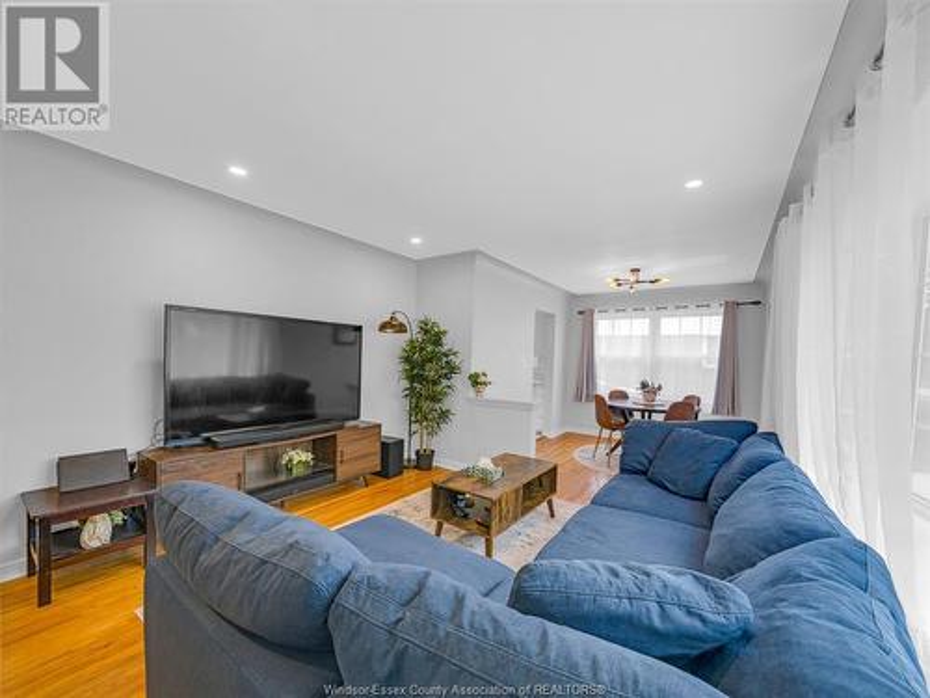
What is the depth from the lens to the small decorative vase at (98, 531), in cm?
213.3
